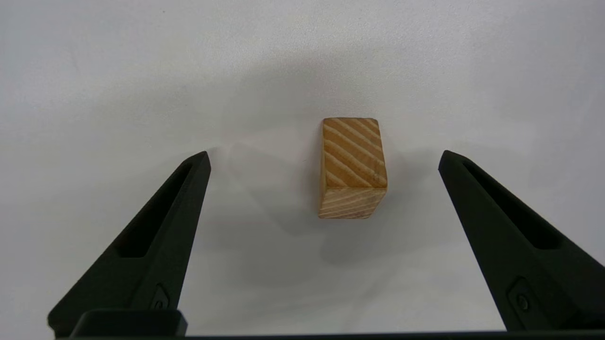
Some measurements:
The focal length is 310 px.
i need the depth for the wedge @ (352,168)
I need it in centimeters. 12.1 cm
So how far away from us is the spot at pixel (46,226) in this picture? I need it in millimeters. 142 mm
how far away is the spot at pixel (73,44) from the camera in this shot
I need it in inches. 4.8 in
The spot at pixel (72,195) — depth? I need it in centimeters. 13.8 cm
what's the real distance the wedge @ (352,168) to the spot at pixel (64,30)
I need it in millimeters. 127 mm
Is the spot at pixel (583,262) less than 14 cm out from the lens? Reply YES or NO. YES
